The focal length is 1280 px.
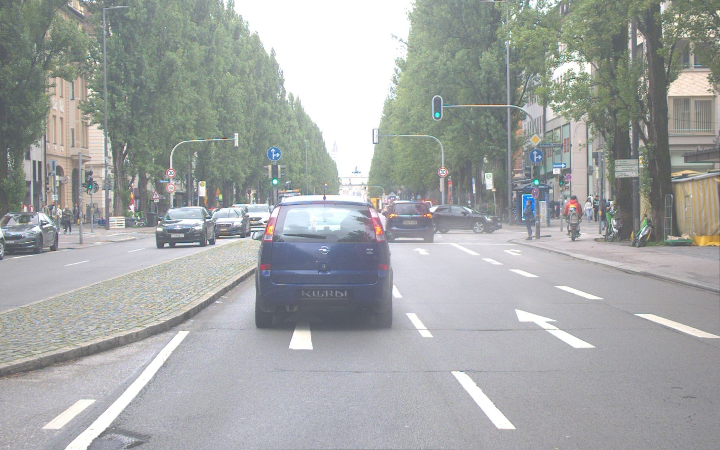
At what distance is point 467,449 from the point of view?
8064 millimetres

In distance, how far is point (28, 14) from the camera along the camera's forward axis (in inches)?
2283

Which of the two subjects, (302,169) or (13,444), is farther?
(302,169)

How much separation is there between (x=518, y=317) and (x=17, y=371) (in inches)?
304

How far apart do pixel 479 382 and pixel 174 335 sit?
16.0 feet

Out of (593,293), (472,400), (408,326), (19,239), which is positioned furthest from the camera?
(19,239)

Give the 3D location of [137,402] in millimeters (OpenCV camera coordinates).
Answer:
(-1706, 1398, 9952)

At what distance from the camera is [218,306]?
59.9 ft

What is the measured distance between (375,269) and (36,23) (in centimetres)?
4980

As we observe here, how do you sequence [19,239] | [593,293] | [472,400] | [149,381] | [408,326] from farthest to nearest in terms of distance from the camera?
[19,239] → [593,293] → [408,326] → [149,381] → [472,400]

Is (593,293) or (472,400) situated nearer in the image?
(472,400)

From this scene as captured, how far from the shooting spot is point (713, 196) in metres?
40.7

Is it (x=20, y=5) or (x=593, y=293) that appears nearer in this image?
(x=593, y=293)

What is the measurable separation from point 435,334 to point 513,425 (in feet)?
20.5

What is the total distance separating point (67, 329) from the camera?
14250 mm

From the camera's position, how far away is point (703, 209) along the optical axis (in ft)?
134

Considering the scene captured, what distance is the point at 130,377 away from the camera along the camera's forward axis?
11341 millimetres

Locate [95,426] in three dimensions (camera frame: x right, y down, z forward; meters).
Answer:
(-1.80, 1.40, 8.79)

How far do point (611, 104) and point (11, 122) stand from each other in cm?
2934

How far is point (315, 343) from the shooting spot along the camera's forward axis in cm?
1415

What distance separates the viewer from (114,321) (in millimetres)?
15082

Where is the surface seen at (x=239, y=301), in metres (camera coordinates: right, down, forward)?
(-1.78, 1.22, 19.41)

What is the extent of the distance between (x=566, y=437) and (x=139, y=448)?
2.79 metres
